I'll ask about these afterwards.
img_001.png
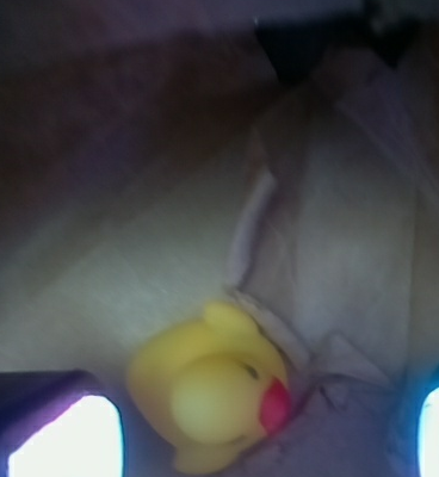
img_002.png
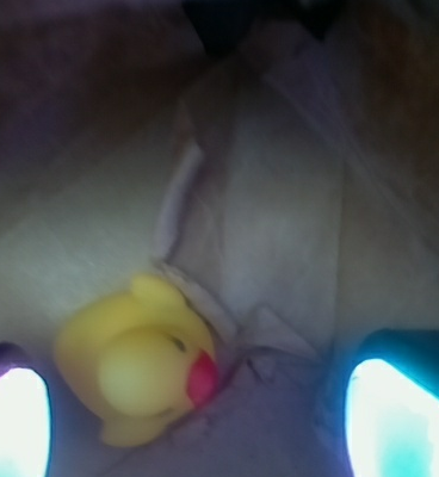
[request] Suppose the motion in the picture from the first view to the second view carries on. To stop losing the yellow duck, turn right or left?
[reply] left
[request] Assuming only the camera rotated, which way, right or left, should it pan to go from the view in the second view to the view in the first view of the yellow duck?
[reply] left
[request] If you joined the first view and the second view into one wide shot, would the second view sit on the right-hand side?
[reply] yes
